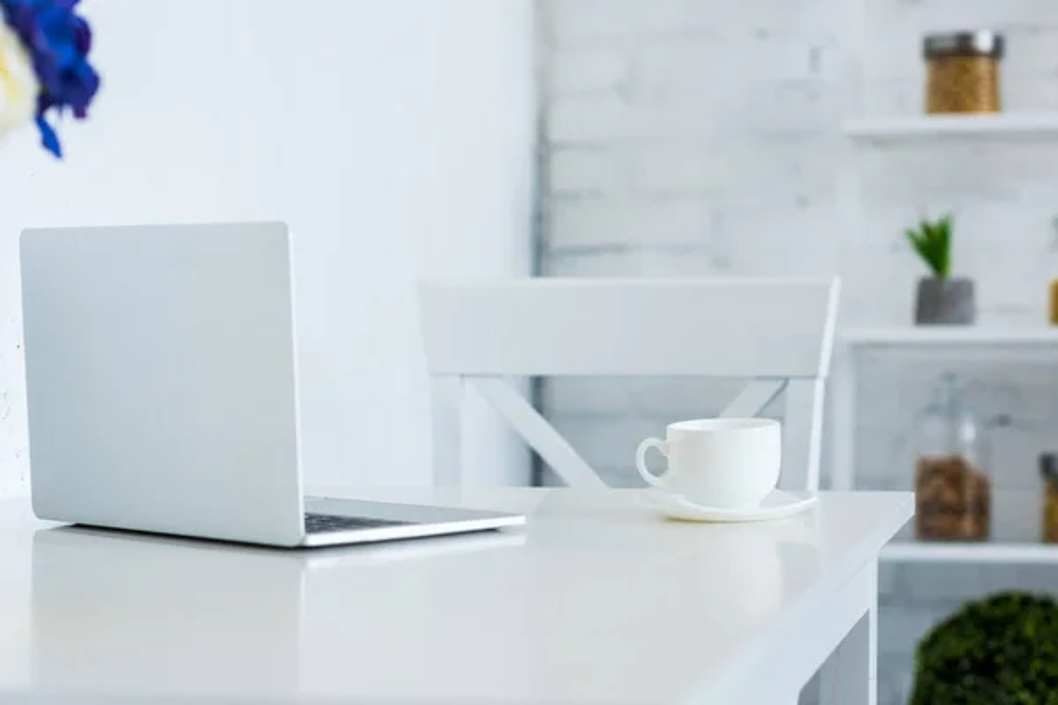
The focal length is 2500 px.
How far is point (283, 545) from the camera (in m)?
1.920
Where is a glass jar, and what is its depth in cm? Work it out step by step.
Position in the image: (951, 469)
Edge pixels: (949, 374), (954, 540)
Size in the image = sqrt((954 - 949)^2 + (540 - 374)^2) = 166 px
Real size: about 26.2 cm
Depth = focal length * real size / size in the image = 2500 * 26.2 / 166 = 394.6 cm
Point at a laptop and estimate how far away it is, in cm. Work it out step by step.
Position in the image: (182, 392)
Edge pixels: (20, 247), (390, 540)
Size in the image = sqrt((390 - 20)^2 + (540 - 247)^2) = 472 px
Real size: about 37.5 cm
Depth = focal length * real size / size in the image = 2500 * 37.5 / 472 = 198.6 cm
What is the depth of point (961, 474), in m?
3.910
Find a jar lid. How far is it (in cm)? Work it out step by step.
Position in the image: (963, 44)
Edge pixels: (923, 44), (1002, 43)
Size in the image = sqrt((1002 - 923)^2 + (44 - 43)^2) = 79 px
Real size: about 12.5 cm
Depth = focal length * real size / size in the image = 2500 * 12.5 / 79 = 395.6 cm
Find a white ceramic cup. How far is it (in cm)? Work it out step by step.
Position in the image: (718, 460)
Edge pixels: (635, 462), (782, 459)
Size in the image = sqrt((782 - 635)^2 + (462 - 459)^2) = 147 px
Real size: about 12.4 cm
Depth = focal length * real size / size in the image = 2500 * 12.4 / 147 = 210.9 cm
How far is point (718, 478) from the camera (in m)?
2.109
